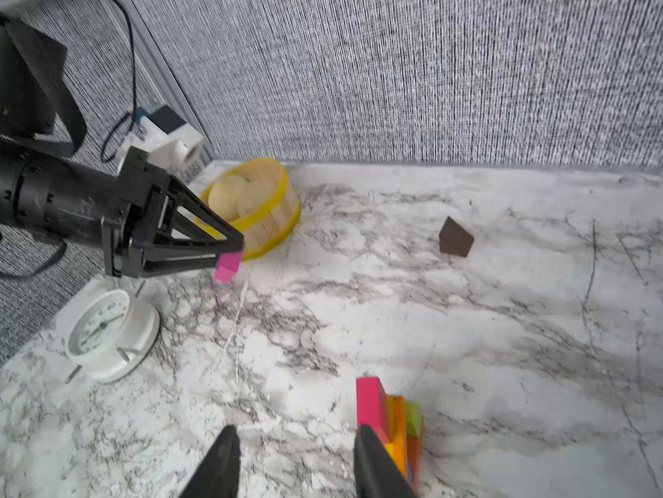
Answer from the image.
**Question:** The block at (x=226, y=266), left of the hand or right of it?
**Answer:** From what I can see, left.

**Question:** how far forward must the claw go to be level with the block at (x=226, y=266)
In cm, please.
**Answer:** Still 18.1 centimetres.

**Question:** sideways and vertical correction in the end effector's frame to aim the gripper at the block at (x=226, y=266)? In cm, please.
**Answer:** The gripper should go 5.8 centimetres left and 3.7 centimetres down.

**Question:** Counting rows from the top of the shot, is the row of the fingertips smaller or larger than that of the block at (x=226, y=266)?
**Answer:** The row number is larger for the fingertips.

